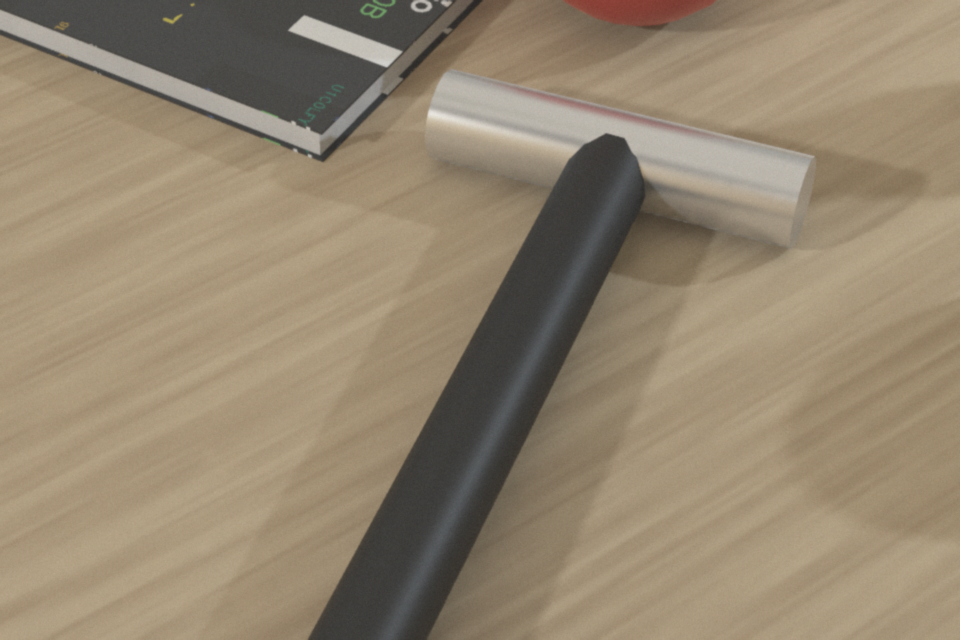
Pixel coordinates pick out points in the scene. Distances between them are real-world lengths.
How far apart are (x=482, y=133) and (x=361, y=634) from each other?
0.188m

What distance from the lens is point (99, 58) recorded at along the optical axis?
2.275 ft

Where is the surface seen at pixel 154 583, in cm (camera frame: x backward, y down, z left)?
(-55.1, 6.5, 8.0)

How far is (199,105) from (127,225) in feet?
0.181

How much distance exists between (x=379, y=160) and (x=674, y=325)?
0.357 feet

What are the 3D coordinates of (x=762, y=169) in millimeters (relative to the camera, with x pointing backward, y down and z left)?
(-626, -42, -79)

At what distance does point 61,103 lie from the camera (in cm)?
68.6

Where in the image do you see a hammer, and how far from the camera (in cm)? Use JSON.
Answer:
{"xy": [539, 311], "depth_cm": 58.6}

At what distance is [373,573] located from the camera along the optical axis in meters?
0.521

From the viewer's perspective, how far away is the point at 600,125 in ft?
2.095

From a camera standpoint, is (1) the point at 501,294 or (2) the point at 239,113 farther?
(2) the point at 239,113

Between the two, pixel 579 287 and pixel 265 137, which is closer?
pixel 579 287

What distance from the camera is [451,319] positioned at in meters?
0.619

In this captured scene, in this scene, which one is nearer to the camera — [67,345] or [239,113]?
[67,345]

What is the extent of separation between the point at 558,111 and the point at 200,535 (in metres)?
0.167

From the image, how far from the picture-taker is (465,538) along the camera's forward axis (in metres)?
0.539

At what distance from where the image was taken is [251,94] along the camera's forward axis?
67.1 cm

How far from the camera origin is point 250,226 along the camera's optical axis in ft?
2.119
